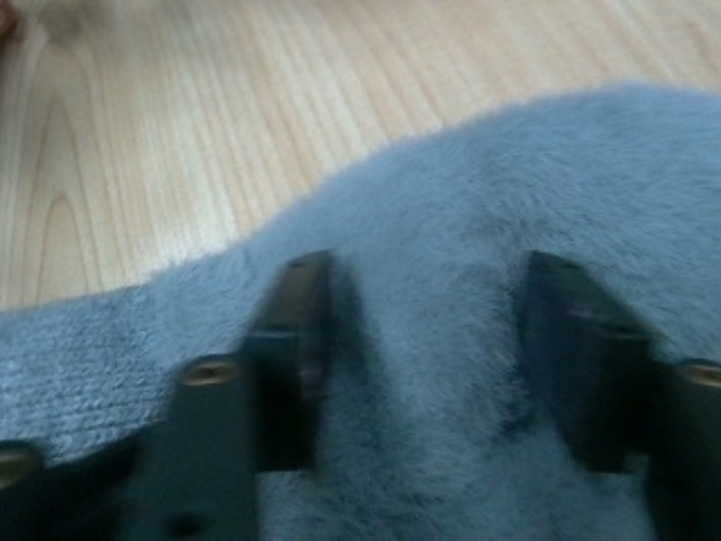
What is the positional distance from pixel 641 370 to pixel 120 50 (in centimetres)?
21.3

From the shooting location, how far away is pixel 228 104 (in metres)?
0.18

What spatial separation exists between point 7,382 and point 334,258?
0.07 metres

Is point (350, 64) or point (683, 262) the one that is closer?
point (683, 262)

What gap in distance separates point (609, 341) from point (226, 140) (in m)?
0.14

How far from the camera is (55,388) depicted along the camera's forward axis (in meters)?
0.10

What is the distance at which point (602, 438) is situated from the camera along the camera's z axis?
0.07 meters

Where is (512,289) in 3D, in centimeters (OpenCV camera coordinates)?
(2.9, 0.4, 9.4)

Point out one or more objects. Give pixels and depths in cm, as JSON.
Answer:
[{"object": "fur", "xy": [604, 183], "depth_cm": 9.8}]

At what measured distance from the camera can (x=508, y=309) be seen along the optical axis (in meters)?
0.09

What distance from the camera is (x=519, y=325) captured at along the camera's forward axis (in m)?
0.09

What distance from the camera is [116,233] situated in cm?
15.6

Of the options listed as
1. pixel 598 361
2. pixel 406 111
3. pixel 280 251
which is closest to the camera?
pixel 598 361

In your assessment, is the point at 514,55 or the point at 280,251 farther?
the point at 514,55

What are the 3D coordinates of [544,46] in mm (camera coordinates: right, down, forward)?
(66, -81, 173)

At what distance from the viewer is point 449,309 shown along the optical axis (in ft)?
0.30

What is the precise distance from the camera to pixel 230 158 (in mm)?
165

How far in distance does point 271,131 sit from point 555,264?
0.371 feet
